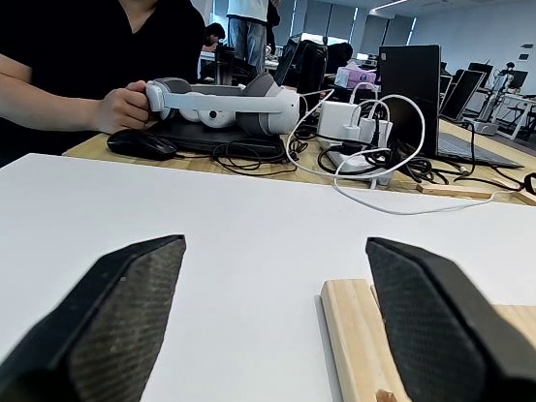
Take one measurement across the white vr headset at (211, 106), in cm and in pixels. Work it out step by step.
Real size ≈ 28.2 cm
Edge pixels: (151, 109), (298, 102)
Size in pixels = √((298 - 151)² + (109 - 102)²) = 147 px
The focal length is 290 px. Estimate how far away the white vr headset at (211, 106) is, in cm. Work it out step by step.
Distance = focal length × real size / size in pixels = 290 × 28.2 / 147 = 55.6 cm
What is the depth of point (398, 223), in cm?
40.6
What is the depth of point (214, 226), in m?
0.339
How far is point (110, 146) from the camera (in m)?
0.498
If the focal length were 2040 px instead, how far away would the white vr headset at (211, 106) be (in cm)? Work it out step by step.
Distance = focal length × real size / size in pixels = 2040 × 28.2 / 147 = 391.3 cm
